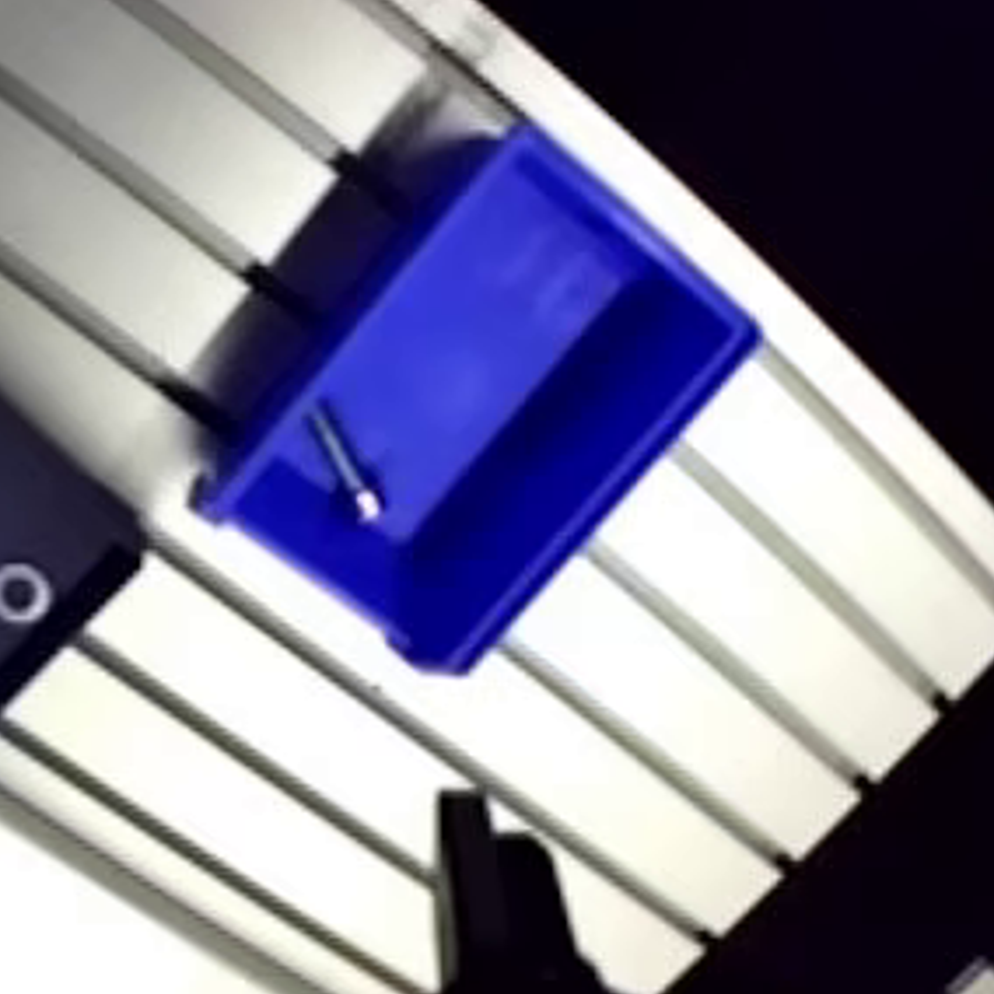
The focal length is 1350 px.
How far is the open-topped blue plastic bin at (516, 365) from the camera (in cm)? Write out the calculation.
Actual span ≈ 10.4 cm
Edge pixels: (351, 304), (600, 519)
Span in the image = √((600 − 351)² + (519 − 304)²) = 329 px
Distance = focal length × actual span ÷ span in the image = 1350 × 10.4 ÷ 329 = 42.7 cm
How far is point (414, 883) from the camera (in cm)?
56.2
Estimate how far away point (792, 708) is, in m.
0.540
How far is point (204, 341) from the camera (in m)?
0.463
